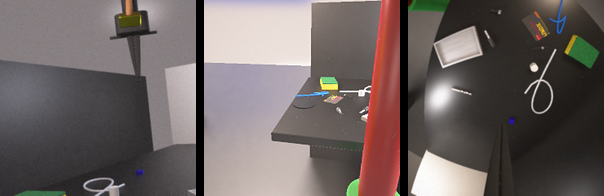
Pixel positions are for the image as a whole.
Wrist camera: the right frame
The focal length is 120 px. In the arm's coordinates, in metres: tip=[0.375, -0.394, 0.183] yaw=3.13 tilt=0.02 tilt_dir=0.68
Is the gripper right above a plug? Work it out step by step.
Plug: at (489, 39)
Where the gripper would land: (507, 62)
Gap right in the picture ≈ -0.056 m
Gap up in the picture ≈ 0.082 m
Picture right, in the arm's axes = (cos(yaw), sin(yaw)) = (cos(3.13), sin(3.13)) = (-1.000, 0.012)
Picture up, in the arm's axes = (-sin(yaw), cos(yaw)) = (-0.012, -1.000)
Move = gap right × picture right + gap up × picture up = -0.056 × (-1.000, 0.012) + 0.082 × (-0.012, -1.000) = (0.055, -0.083) m
Target = tip + move = (0.375, -0.394) + (0.055, -0.083) = (0.430, -0.477) m
Length of the move = √(0.055² + (-0.083)²) = 0.100 m
Lined up (within 0.02 m)? 0.100 ≥ 0.02, so no
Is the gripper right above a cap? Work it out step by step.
Cap: at (533, 67)
Where the gripper would land: (507, 62)
Gap right in the picture ≈ 0.085 m
Gap up in the picture ≈ -0.005 m
Picture right, in the arm's axes = (cos(yaw), sin(yaw)) = (cos(3.13), sin(3.13)) = (-1.000, 0.012)
Picture up, in the arm's axes = (-sin(yaw), cos(yaw)) = (-0.012, -1.000)
Move = gap right × picture right + gap up × picture up = 0.085 × (-1.000, 0.012) + (-0.005) × (-0.012, -1.000) = (-0.085, 0.006) m
Target = tip + move = (0.375, -0.394) + (-0.085, 0.006) = (0.290, -0.388) m
Length of the move = √((-0.085)² + 0.006²) = 0.085 m
Lined up (within 0.02 m)? 0.085 ≥ 0.02, so no
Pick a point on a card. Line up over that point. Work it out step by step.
Card: at (535, 26)
Where the gripper would land: (507, 62)
Gap right in the picture ≈ 0.087 m
Gap up in the picture ≈ 0.128 m
Picture right, in the arm's axes = (cos(yaw), sin(yaw)) = (cos(3.13), sin(3.13)) = (-1.000, 0.012)
Picture up, in the arm's axes = (-sin(yaw), cos(yaw)) = (-0.012, -1.000)
Move = gap right × picture right + gap up × picture up = 0.087 × (-1.000, 0.012) + 0.128 × (-0.012, -1.000) = (-0.089, -0.127) m
Target = tip + move = (0.375, -0.394) + (-0.089, -0.127) = (0.286, -0.521) m
Length of the move = √((-0.089)² + (-0.127)²) = 0.155 m
Lined up before moving (within 0.02 m)? 0.155 ≥ 0.02, so no
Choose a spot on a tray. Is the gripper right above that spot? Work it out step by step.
Tray: at (458, 47)
Where the gripper would land: (507, 62)
Gap right in the picture ≈ -0.169 m
Gap up in the picture ≈ 0.065 m
Picture right, in the arm's axes = (cos(yaw), sin(yaw)) = (cos(3.13), sin(3.13)) = (-1.000, 0.012)
Picture up, in the arm's axes = (-sin(yaw), cos(yaw)) = (-0.012, -1.000)
Move = gap right × picture right + gap up × picture up = -0.169 × (-1.000, 0.012) + 0.065 × (-0.012, -1.000) = (0.168, -0.067) m
Target = tip + move = (0.375, -0.394) + (0.168, -0.067) = (0.543, -0.461) m
Length of the move = √(0.168² + (-0.067)²) = 0.181 m
Lined up (within 0.02 m)? 0.181 ≥ 0.02, so no
